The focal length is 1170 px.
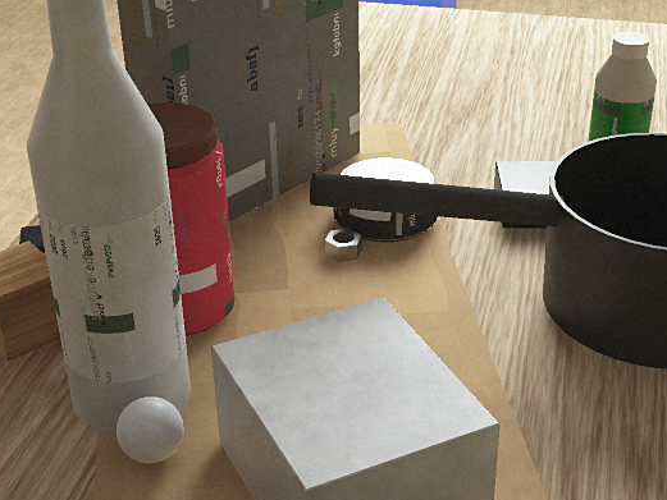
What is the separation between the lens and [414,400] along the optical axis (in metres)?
0.636

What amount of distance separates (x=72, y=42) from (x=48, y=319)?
25.0cm

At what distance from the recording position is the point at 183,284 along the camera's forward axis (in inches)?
31.13

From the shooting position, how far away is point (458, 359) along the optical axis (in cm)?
79.1

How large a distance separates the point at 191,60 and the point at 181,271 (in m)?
0.170

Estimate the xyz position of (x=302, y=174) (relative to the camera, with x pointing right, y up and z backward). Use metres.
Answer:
(-0.026, 0.065, -1.002)

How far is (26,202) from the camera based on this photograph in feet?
8.124

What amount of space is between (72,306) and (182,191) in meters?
0.112

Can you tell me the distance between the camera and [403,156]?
104.7cm

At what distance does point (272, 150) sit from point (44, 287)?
0.804ft

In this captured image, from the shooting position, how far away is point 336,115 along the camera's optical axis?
100.8 cm

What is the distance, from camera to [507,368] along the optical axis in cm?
78.2

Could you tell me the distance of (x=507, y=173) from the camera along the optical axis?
96.8 centimetres

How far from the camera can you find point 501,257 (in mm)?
902

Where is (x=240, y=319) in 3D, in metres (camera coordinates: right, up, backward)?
(-0.067, -0.050, -0.837)

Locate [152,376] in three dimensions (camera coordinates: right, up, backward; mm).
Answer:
(-111, -78, -719)
